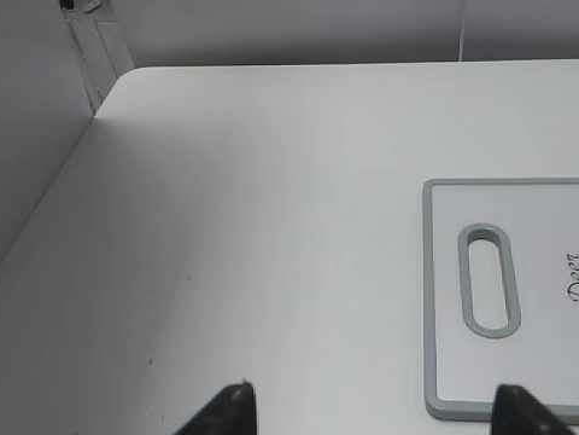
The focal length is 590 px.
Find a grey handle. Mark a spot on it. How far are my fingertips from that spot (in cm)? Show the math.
Where the fingertips would meet: at (371, 430), depth ≈ 12.0 cm
Grey handle: at (487, 232), depth ≈ 47.9 cm
Forward = object depth - fingertip depth = 47.9 - 12.0 = 35.9 cm
Right of the fingertips ≈ 10.1 cm
Down from the fingertips ≈ -6.3 cm
Distance = √(forward² + right² + down²) = √(35.9² + 10.1² + (-6.3)²) = 37.8 cm
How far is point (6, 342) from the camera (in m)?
0.445
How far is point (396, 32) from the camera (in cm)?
67.0
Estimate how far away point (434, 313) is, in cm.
43.1
